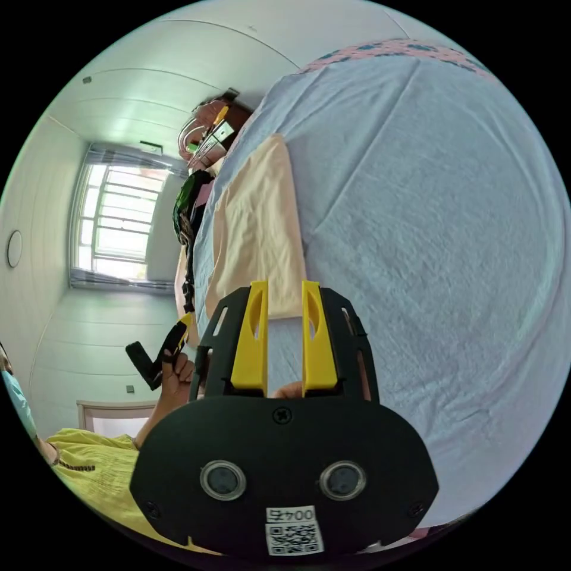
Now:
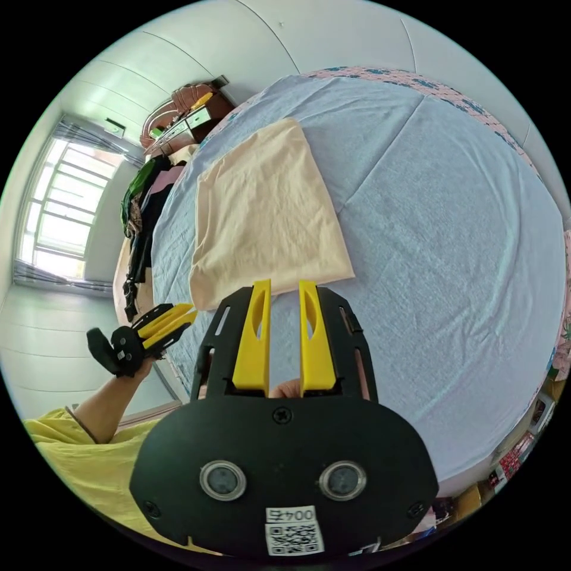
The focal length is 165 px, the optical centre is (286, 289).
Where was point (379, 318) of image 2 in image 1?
hidden
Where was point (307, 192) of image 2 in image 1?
[280, 223]
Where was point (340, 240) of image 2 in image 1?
[301, 278]
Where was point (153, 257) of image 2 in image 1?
[194, 271]
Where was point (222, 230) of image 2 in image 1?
[228, 259]
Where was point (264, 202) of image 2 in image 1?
[252, 234]
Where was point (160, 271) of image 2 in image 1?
[199, 284]
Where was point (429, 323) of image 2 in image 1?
[385, 384]
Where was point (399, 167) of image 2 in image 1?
[382, 169]
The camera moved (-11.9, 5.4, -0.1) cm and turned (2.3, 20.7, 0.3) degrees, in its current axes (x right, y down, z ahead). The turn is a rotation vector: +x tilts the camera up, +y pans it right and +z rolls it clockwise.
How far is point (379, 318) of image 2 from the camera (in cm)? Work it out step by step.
Same point in image 1: hidden, so can't triangulate
Depth ≈ 17.1 cm
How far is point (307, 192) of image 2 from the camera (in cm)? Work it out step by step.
Same point in image 1: (280, 223)
Lens distortion: too large to triangulate
Depth ≈ 21.2 cm
